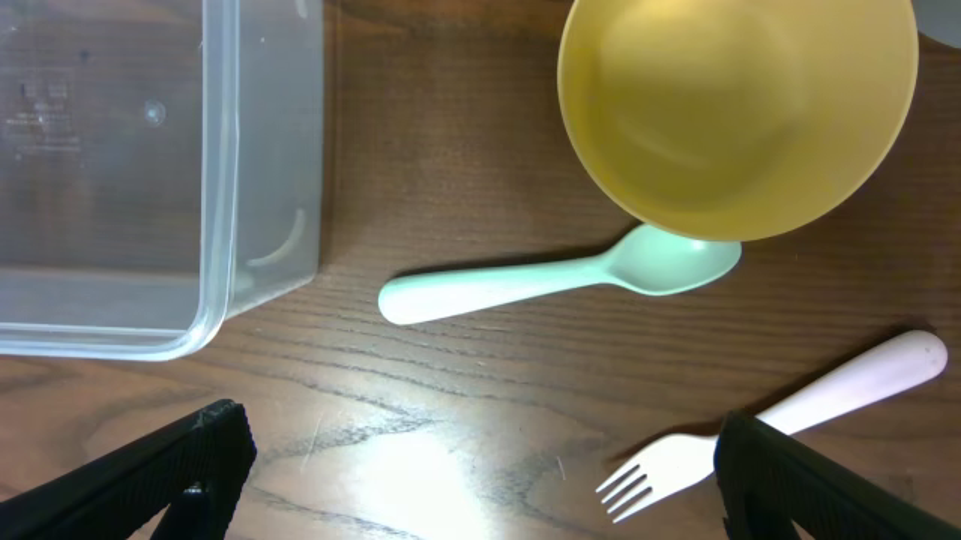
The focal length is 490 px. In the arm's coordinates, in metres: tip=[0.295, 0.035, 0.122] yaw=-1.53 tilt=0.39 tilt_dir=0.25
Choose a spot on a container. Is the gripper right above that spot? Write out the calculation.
Container: at (161, 90)
Going straight down, the gripper lands at: (502, 327)
Error right in the picture ≈ -0.166 m
Error up in the picture ≈ 0.114 m
Picture right, in the arm's axes = (cos(yaw), sin(yaw)) = (cos(-1.53), sin(-1.53)) = (0.041, -0.999)
Picture up, in the arm's axes = (-sin(yaw), cos(yaw)) = (0.999, 0.041)
Move = error right × picture right + error up × picture up = -0.166 × (0.041, -0.999) + 0.114 × (0.999, 0.041) = (0.107, 0.171) m
New position = tip + move = (0.295, 0.035) + (0.107, 0.171) = (0.402, 0.206) m
Length of the move = √(0.107² + 0.171²) = 0.202 m
Lined up (within 0.02 m)? 0.202 ≥ 0.02, so no
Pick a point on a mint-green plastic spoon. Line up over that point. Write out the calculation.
Mint-green plastic spoon: at (658, 263)
Going straight down, the gripper lands at: (502, 327)
Error right in the picture ≈ 0.068 m
Error up in the picture ≈ 0.031 m
Picture right, in the arm's axes = (cos(yaw), sin(yaw)) = (cos(-1.53), sin(-1.53)) = (0.041, -0.999)
Picture up, in the arm's axes = (-sin(yaw), cos(yaw)) = (0.999, 0.041)
Move = error right × picture right + error up × picture up = 0.068 × (0.041, -0.999) + 0.031 × (0.999, 0.041) = (0.034, -0.067) m
New position = tip + move = (0.295, 0.035) + (0.034, -0.067) = (0.329, -0.032) m
Length of the move = √(0.034² + (-0.067)²) = 0.075 m
Lined up to begin with (within 0.02 m)? 0.075 ≥ 0.02, so no
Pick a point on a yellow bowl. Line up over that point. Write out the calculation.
Yellow bowl: at (736, 98)
Going straight down, the gripper lands at: (502, 327)
Error right in the picture ≈ 0.100 m
Error up in the picture ≈ 0.103 m
Picture right, in the arm's axes = (cos(yaw), sin(yaw)) = (cos(-1.53), sin(-1.53)) = (0.041, -0.999)
Picture up, in the arm's axes = (-sin(yaw), cos(yaw)) = (0.999, 0.041)
Move = error right × picture right + error up × picture up = 0.100 × (0.041, -0.999) + 0.103 × (0.999, 0.041) = (0.107, -0.096) m
New position = tip + move = (0.295, 0.035) + (0.107, -0.096) = (0.402, -0.061) m
Length of the move = √(0.107² + (-0.096)²) = 0.144 m
Lined up to begin with (within 0.02 m)? 0.144 ≥ 0.02, so no
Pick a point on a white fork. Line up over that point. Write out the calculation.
White fork: at (671, 464)
Going straight down, the gripper lands at: (502, 327)
Error right in the picture ≈ 0.079 m
Error up in the picture ≈ -0.061 m
Picture right, in the arm's axes = (cos(yaw), sin(yaw)) = (cos(-1.53), sin(-1.53)) = (0.041, -0.999)
Picture up, in the arm's axes = (-sin(yaw), cos(yaw)) = (0.999, 0.041)
Move = error right × picture right + error up × picture up = 0.079 × (0.041, -0.999) + (-0.061) × (0.999, 0.041) = (-0.058, -0.081) m
New position = tip + move = (0.295, 0.035) + (-0.058, -0.081) = (0.237, -0.046) m
Length of the move = √((-0.058)² + (-0.081)²) = 0.100 m
Lined up to begin with (within 0.02 m)? 0.100 ≥ 0.02, so no
